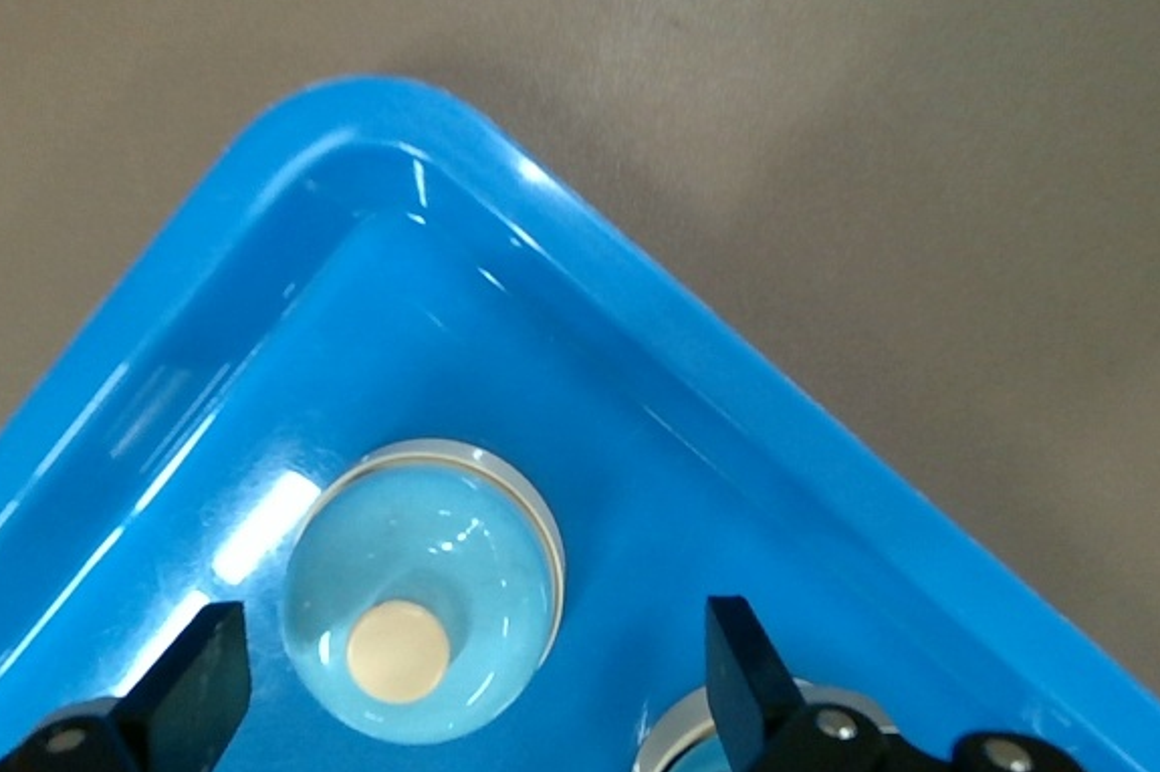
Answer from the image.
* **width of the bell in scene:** 6.0 centimetres
